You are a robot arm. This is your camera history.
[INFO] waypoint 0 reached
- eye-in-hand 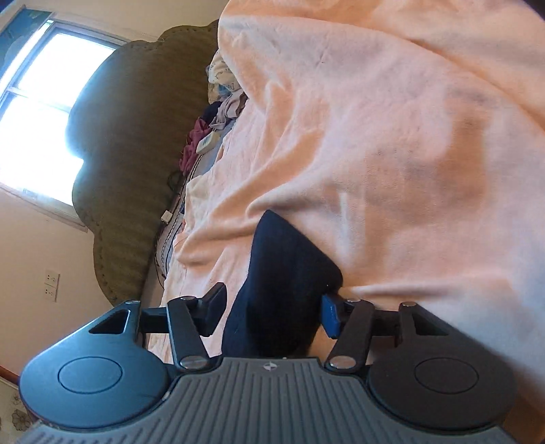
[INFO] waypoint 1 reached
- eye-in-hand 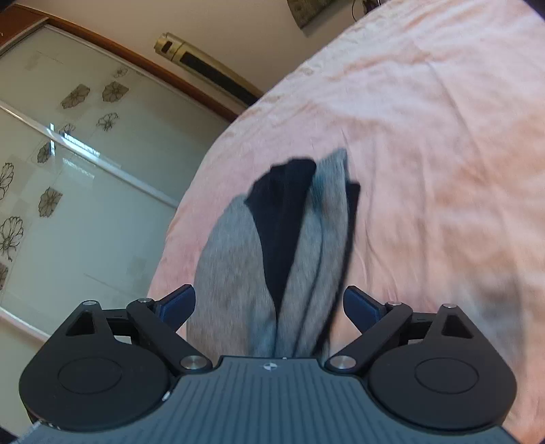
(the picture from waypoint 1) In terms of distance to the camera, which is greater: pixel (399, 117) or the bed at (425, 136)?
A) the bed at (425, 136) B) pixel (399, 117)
B
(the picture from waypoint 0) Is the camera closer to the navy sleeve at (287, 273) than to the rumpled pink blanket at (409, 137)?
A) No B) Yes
A
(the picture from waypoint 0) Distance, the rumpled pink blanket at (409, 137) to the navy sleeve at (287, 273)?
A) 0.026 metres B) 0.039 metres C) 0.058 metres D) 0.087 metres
D
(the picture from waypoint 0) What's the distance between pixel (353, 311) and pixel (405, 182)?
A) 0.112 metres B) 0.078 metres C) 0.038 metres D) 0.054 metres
D
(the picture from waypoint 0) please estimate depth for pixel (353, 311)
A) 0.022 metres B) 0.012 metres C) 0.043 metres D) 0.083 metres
D
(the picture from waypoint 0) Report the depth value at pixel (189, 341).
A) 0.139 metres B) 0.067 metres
B
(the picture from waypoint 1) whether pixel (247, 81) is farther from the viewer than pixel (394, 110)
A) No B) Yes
B
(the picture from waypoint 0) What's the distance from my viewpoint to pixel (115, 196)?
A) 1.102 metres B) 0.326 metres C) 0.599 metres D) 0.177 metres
A
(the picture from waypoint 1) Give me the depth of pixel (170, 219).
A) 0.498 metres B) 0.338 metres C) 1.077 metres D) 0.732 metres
C
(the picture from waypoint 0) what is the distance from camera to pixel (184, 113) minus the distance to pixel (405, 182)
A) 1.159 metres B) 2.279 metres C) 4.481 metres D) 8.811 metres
A
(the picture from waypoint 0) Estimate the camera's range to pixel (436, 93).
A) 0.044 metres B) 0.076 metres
B
